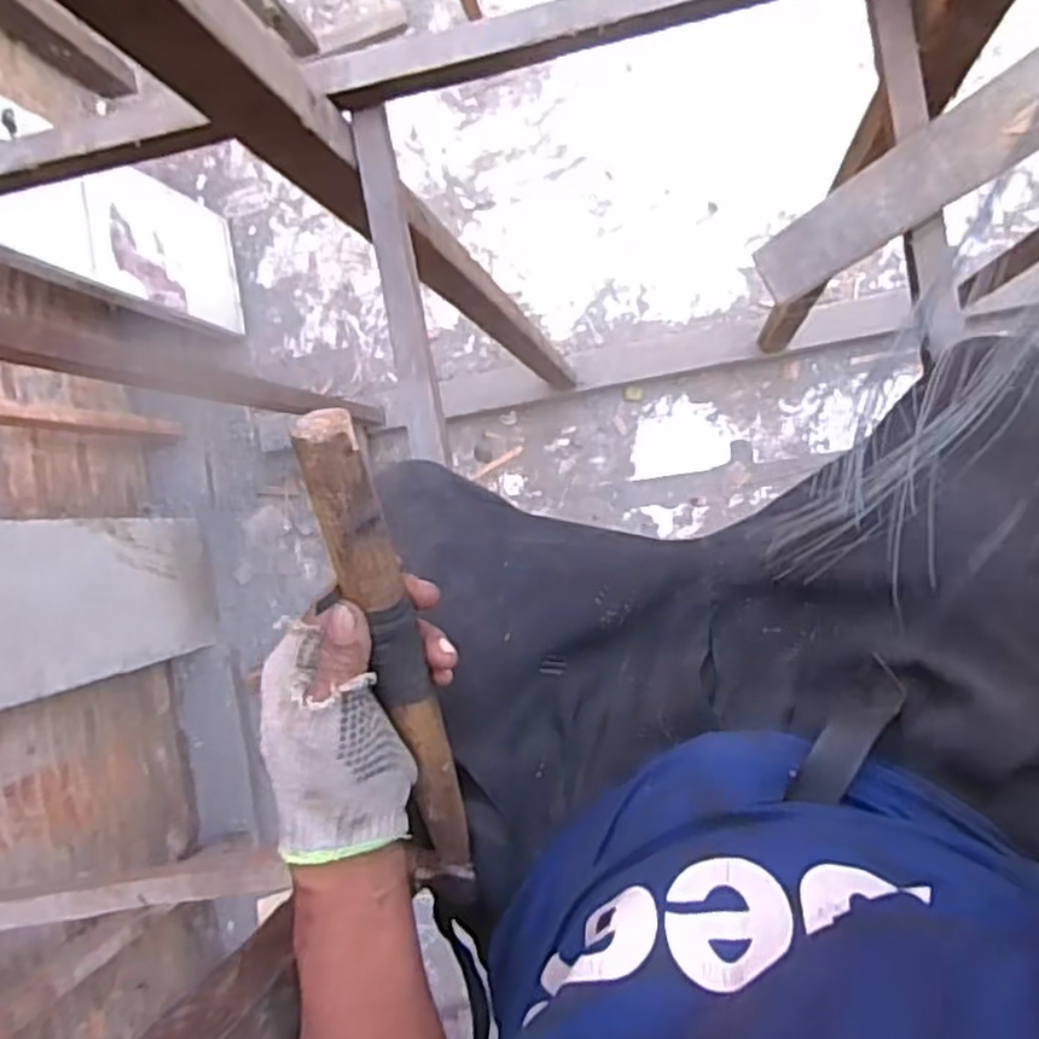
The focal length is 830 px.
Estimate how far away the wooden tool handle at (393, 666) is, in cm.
44.8
